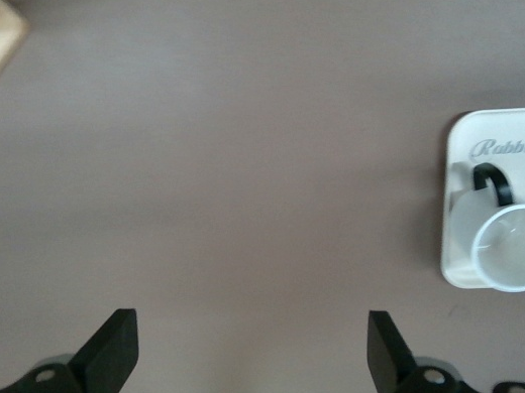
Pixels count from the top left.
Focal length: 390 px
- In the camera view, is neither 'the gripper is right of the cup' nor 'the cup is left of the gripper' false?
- No
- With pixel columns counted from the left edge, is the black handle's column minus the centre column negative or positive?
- Positive
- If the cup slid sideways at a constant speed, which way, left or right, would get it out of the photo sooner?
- Right
